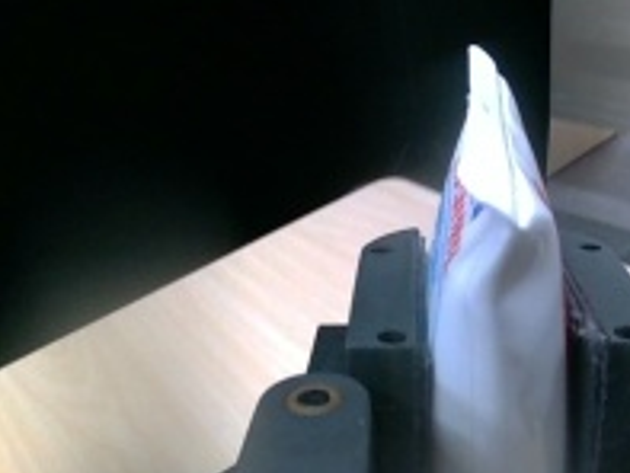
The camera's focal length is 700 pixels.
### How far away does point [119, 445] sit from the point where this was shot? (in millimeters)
About 467 mm.

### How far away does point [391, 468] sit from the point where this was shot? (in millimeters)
About 79 mm.

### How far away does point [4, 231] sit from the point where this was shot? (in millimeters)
About 1186 mm.

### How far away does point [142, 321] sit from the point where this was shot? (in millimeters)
About 588 mm.

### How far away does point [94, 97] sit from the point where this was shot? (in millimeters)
About 1193 mm.

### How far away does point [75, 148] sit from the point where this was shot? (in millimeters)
About 1201 mm.

